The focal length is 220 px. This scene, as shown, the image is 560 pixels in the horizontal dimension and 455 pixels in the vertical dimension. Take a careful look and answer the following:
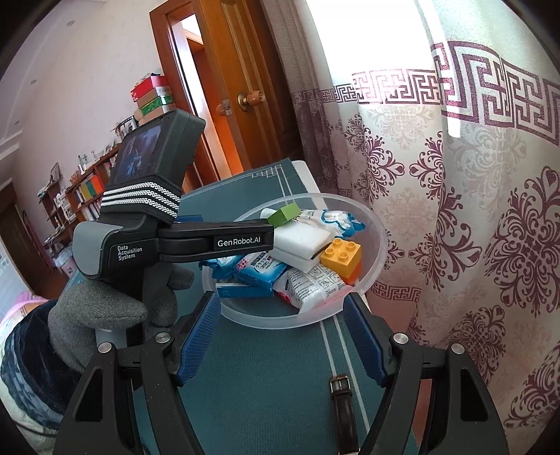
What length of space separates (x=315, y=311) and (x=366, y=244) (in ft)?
0.40

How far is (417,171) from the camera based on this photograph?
0.829ft

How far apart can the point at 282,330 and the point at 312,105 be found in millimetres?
846

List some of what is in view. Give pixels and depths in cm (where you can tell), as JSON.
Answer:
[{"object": "white foam block", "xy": [301, 242], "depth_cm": 20.5}, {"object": "buckle", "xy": [340, 384], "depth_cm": 14.0}, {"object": "orange brick", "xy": [341, 254], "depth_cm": 20.5}, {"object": "clear plastic bowl", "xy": [382, 245]}]

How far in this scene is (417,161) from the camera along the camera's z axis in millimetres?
243

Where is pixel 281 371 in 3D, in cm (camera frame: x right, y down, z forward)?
(0.0, 12.1, 16.7)

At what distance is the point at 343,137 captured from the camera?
0.69 metres

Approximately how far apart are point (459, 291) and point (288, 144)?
3.050ft

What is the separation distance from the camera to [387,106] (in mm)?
221

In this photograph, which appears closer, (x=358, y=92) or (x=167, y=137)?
(x=167, y=137)

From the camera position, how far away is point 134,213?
4.17 inches

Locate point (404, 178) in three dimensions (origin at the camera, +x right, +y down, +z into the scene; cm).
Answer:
(18.0, -8.5, 26.9)

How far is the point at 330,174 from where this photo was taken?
885 mm

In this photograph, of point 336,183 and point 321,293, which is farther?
point 336,183

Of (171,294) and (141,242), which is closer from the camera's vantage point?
(141,242)

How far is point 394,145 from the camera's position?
249mm

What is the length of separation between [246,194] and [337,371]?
419 mm

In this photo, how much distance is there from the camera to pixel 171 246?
0.374 feet
